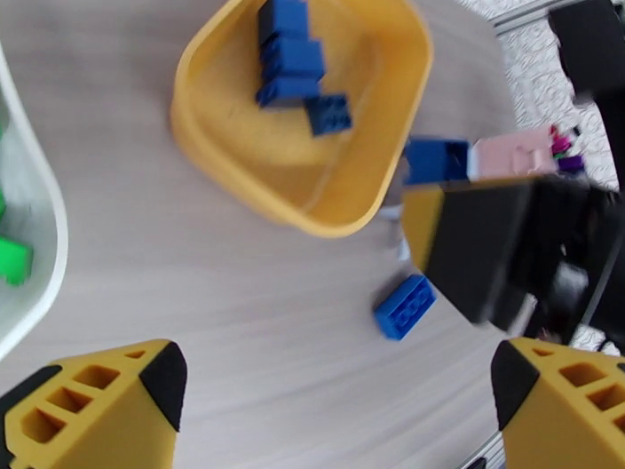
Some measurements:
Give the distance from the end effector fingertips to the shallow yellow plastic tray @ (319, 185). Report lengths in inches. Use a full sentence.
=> Measured from the fingertips, the shallow yellow plastic tray is 9.0 inches away.
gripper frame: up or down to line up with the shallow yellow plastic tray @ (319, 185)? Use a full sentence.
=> To aim directly at the shallow yellow plastic tray @ (319, 185), the end effector must shift, in its own frame, down.
